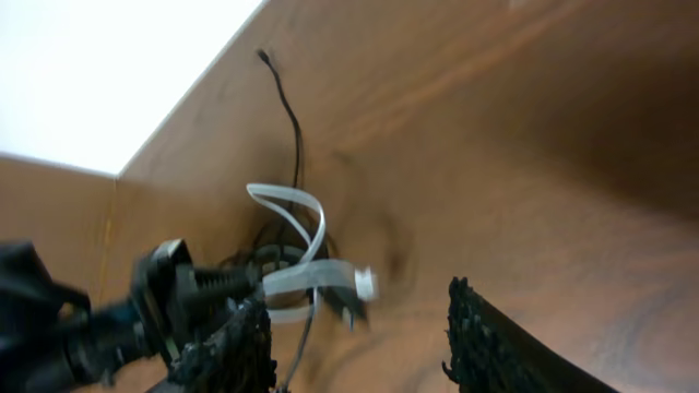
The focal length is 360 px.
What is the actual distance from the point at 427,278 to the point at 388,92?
0.585 feet

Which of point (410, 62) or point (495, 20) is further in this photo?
point (410, 62)

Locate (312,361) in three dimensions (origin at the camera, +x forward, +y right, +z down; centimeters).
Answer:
(34.3, -3.2, 16.2)

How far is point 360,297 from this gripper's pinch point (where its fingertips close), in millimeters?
229

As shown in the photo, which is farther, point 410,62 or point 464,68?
point 410,62

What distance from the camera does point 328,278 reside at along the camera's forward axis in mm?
337

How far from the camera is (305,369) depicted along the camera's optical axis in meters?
0.348

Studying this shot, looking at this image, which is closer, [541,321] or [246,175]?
[541,321]

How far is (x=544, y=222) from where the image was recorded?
0.225 meters

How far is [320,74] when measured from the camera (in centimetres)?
42.3

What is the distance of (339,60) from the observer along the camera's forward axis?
0.403 m

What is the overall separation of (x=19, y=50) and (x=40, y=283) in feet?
1.897

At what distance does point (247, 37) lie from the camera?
585mm

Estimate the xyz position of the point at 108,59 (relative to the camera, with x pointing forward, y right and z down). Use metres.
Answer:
(0.639, -0.433, -0.247)

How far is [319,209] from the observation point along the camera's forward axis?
37.8cm

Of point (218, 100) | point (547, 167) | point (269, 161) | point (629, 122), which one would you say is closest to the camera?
point (629, 122)

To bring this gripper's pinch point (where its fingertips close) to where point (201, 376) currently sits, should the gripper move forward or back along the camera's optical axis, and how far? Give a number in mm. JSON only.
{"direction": "back", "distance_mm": 33}

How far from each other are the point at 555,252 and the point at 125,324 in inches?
12.43

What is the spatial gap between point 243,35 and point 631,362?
0.636 metres

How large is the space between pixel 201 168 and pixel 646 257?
597 millimetres

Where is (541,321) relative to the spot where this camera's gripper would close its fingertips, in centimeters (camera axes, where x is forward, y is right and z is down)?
(12.1, 12.0, 4.3)

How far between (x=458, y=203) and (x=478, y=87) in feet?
0.302

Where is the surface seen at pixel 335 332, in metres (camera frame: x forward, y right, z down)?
(0.330, -0.010, 0.128)

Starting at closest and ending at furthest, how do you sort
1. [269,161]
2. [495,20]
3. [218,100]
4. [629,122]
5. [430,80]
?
[629,122], [495,20], [430,80], [269,161], [218,100]

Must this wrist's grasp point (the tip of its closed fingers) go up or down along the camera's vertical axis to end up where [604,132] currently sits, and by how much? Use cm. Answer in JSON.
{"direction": "up", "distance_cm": 7.2}

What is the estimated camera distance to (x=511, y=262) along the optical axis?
0.769 feet

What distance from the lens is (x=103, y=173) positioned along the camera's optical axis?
0.980 m
